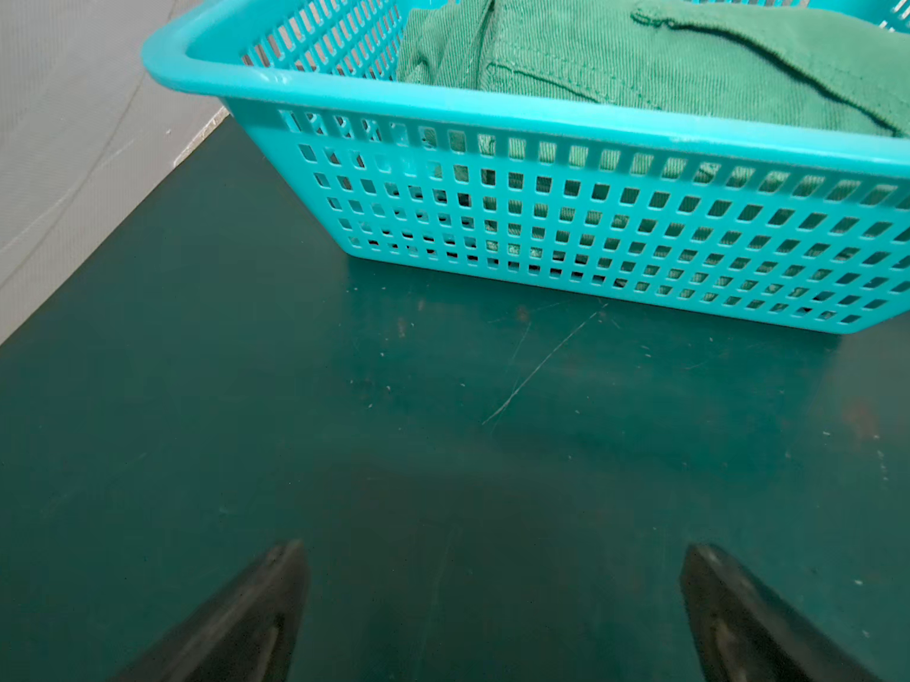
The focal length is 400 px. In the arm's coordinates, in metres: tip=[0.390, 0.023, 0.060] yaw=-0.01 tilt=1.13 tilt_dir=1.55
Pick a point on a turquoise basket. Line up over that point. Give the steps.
Turquoise basket: at (810, 229)
Spot straight below the gripper: (497, 599)
Offset right in the image ≈ 0.110 m
Offset up in the image ≈ 0.096 m
Image right, in the arm's axes = (cos(yaw), sin(yaw)) = (cos(-0.01), sin(-0.01)) = (1.000, -0.010)
Image up, in the arm's axes = (-sin(yaw), cos(yaw)) = (0.010, 1.000)
Move = offset right · image right + offset up · image up = 0.110 · (1.000, -0.010) + 0.096 · (0.010, 1.000) = (0.111, 0.095) m
Target = tip + move = (0.390, 0.023) + (0.111, 0.095) = (0.501, 0.118) m
Distance to move = √(0.111² + 0.095²) = 0.146 m
Lined up before the move (within 0.02 m)? 0.146 ≥ 0.02, so no
